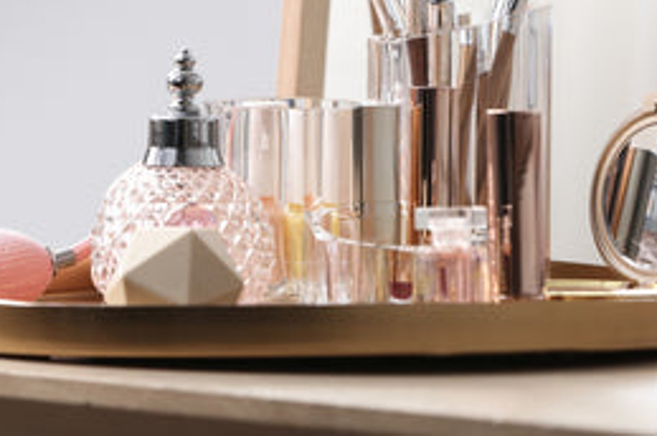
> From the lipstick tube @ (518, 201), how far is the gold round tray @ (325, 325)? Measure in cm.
12.5 centimetres or so.
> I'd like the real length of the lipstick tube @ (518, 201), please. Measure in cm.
7.9 centimetres end to end.
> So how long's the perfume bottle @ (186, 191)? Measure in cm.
Around 10.7 centimetres, longest side.
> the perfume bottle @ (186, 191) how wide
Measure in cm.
That'd be about 6.5 centimetres.
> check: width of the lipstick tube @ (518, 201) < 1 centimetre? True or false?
false
